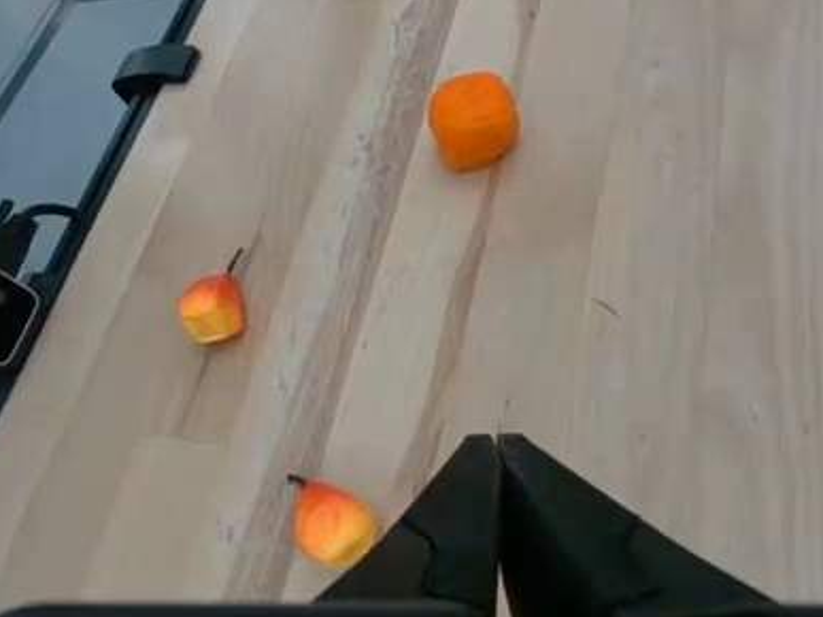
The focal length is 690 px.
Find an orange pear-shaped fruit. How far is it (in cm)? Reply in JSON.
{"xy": [332, 520], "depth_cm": 24.0}
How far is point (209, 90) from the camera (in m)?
0.410
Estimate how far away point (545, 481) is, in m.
0.086
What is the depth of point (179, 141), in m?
0.397
